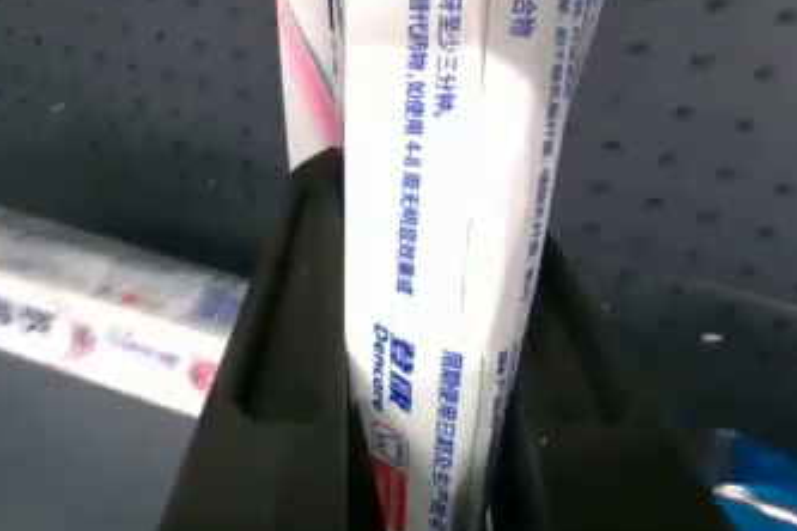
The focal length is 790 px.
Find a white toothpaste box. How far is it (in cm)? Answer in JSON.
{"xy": [99, 307], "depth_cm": 38.2}
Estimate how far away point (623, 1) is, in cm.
35.0
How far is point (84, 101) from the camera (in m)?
0.512
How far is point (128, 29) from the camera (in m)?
0.468
